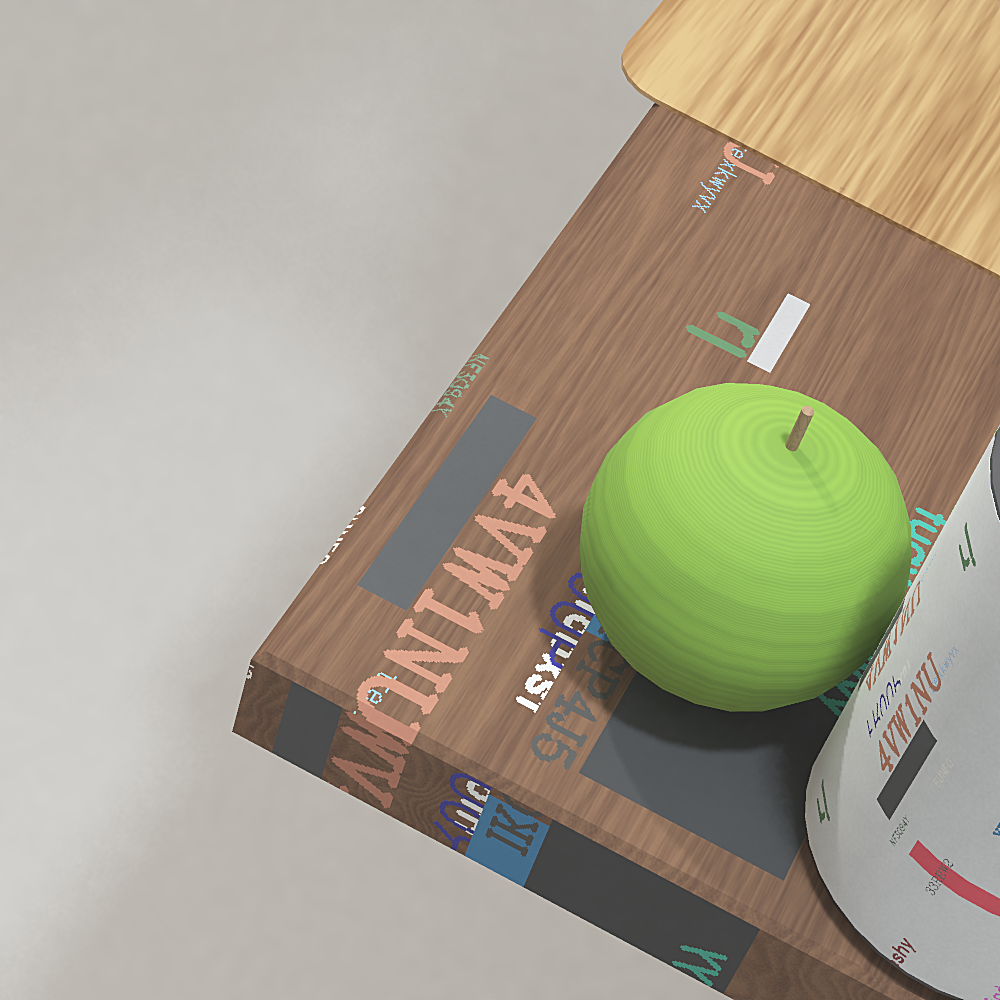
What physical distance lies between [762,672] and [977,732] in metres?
0.058

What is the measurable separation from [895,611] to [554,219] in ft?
3.875

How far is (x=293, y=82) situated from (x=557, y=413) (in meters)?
1.163

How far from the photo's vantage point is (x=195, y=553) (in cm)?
143.1

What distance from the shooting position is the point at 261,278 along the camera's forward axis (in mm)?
1581

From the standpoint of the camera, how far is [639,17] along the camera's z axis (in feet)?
6.017

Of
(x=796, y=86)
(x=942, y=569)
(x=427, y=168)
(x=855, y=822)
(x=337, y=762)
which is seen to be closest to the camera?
(x=942, y=569)

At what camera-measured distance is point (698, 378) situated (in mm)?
596

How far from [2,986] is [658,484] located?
32.08 inches

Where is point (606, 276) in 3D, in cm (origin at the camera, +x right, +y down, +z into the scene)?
(2.5, -5.2, 61.1)

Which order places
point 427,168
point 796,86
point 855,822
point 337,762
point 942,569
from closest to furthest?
point 942,569 → point 855,822 → point 337,762 → point 796,86 → point 427,168

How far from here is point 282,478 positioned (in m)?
1.481

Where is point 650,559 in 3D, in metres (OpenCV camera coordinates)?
(0.028, 0.011, 0.498)

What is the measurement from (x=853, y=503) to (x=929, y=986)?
0.092m

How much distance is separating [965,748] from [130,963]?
86.1 cm

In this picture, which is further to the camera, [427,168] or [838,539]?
[427,168]

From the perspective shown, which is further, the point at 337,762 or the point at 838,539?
the point at 337,762

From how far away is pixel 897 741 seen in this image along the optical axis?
1.556 ft

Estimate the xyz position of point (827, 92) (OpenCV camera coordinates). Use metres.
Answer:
(0.084, -0.104, 0.674)

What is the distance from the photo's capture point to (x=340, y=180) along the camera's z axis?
1.654 meters

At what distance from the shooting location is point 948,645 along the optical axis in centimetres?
45.5

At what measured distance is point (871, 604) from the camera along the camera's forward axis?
19.76 inches

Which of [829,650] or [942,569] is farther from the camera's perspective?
[829,650]
